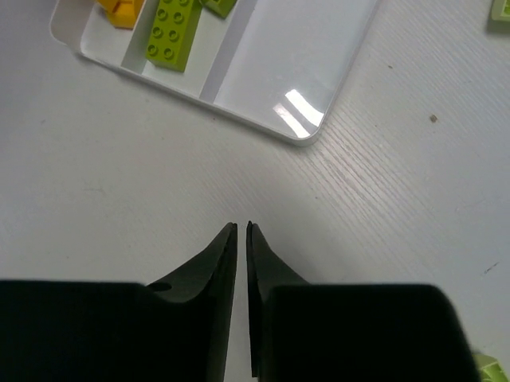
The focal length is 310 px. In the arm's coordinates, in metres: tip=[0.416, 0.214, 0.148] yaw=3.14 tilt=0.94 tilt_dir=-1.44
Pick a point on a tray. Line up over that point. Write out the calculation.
Tray: pixel (268, 67)
Where the gripper would land: (275, 220)
Offset right in the image ≈ -0.006 m
Offset up in the image ≈ 0.137 m
Image right, in the arm's axes = (cos(yaw), sin(yaw)) = (cos(3.14), sin(3.14)) = (-1.000, 0.002)
Image up, in the arm's axes = (-sin(yaw), cos(yaw)) = (-0.002, -1.000)
Move = offset right · image right + offset up · image up = -0.006 · (-1.000, 0.002) + 0.137 · (-0.002, -1.000) = (0.006, -0.137) m
Target = tip + move = (0.416, 0.214) + (0.006, -0.137) = (0.422, 0.077) m
Distance to move = √(0.006² + (-0.137)²) = 0.137 m
Lined up already (within 0.02 m)? 0.137 ≥ 0.02, so no
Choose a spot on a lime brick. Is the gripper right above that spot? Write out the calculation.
Lime brick: pixel (178, 16)
Where the gripper would land: (275, 220)
Offset right in the image ≈ -0.083 m
Offset up in the image ≈ 0.181 m
Image right, in the arm's axes = (cos(yaw), sin(yaw)) = (cos(3.14), sin(3.14)) = (-1.000, 0.002)
Image up, in the arm's axes = (-sin(yaw), cos(yaw)) = (-0.002, -1.000)
Move = offset right · image right + offset up · image up = -0.083 · (-1.000, 0.002) + 0.181 · (-0.002, -1.000) = (0.083, -0.181) m
Target = tip + move = (0.416, 0.214) + (0.083, -0.181) = (0.499, 0.033) m
Distance to move = √(0.083² + (-0.181)²) = 0.199 m
Lined up (within 0.02 m)? 0.199 ≥ 0.02, so no
